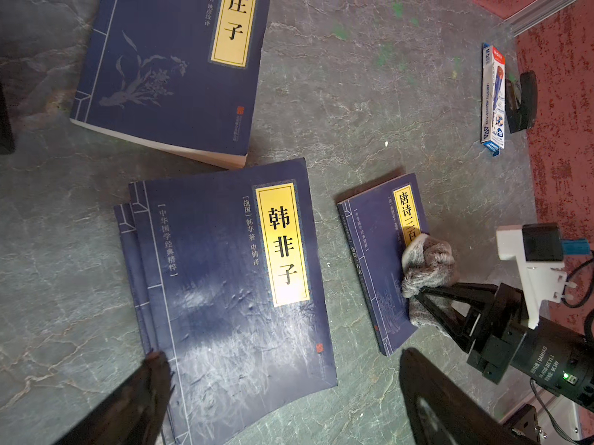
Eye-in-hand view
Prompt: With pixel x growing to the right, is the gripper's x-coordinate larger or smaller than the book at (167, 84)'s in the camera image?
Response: Larger

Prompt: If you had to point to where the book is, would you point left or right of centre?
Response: Left

